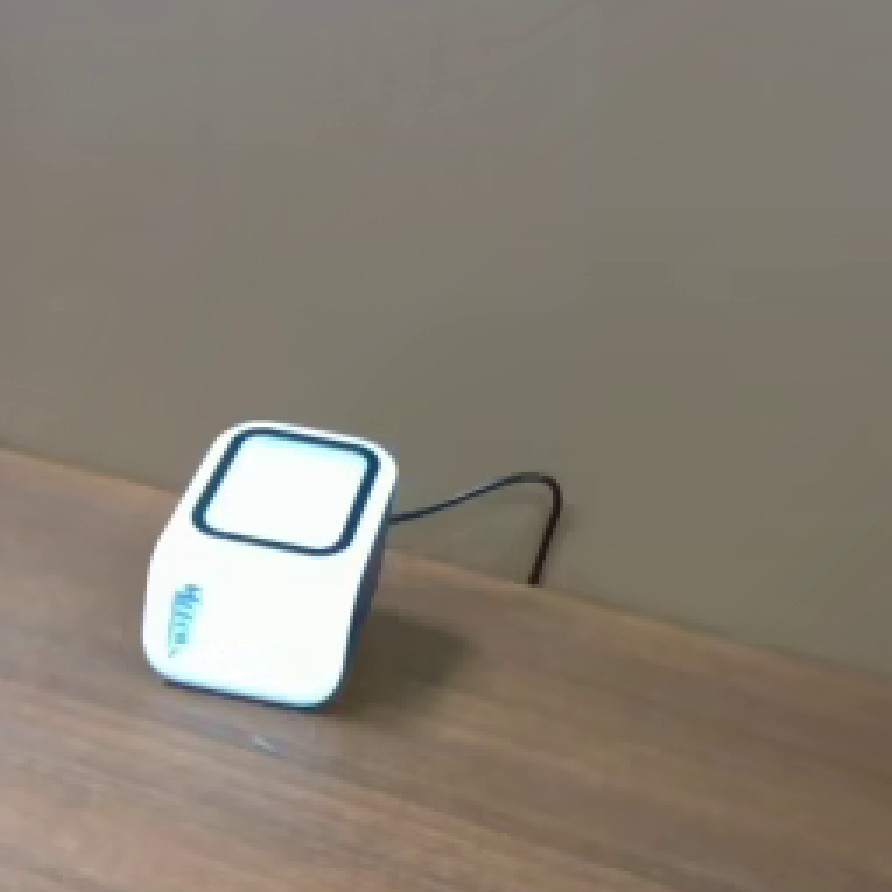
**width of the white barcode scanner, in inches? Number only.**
3.6

